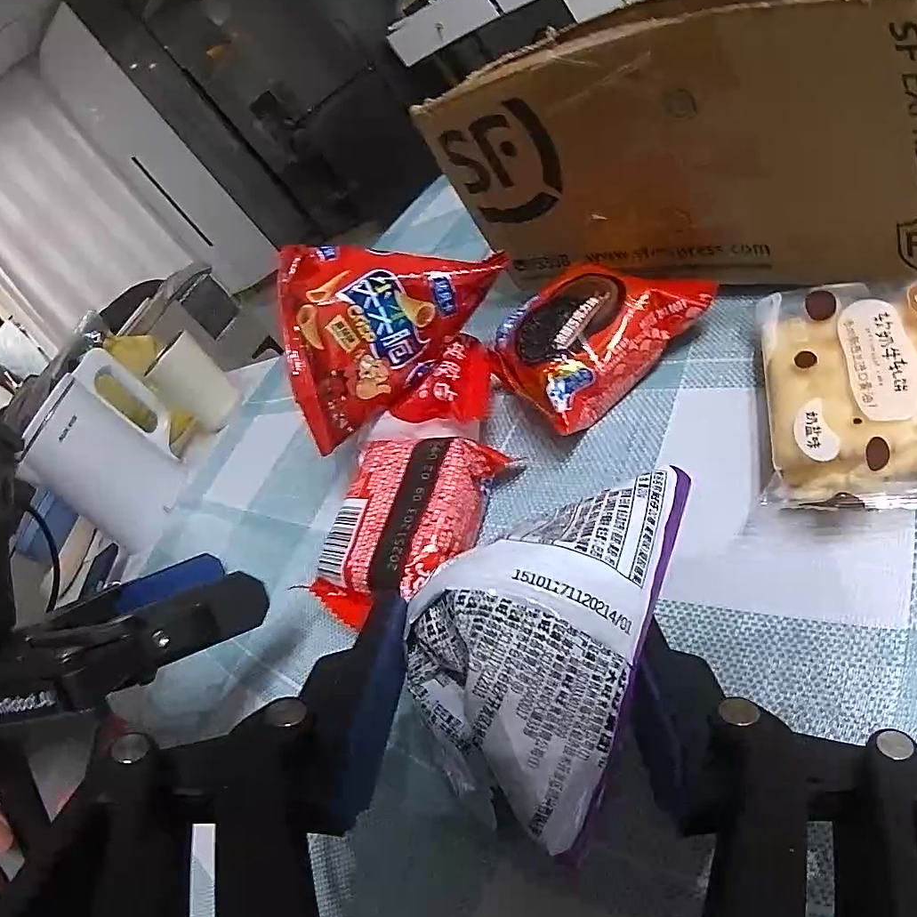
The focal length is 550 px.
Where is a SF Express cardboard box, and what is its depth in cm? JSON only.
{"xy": [777, 127], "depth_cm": 13.3}
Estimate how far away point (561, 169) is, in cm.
19.5
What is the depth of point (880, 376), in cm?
13.0
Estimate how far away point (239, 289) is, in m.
3.19
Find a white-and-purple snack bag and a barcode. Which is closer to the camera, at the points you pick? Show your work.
White-and-purple snack bag: at (526, 632), depth ~ 10.1 cm
Barcode: at (352, 508), depth ~ 19.6 cm
Comparison: 10.1 < 19.6
Closer: white-and-purple snack bag
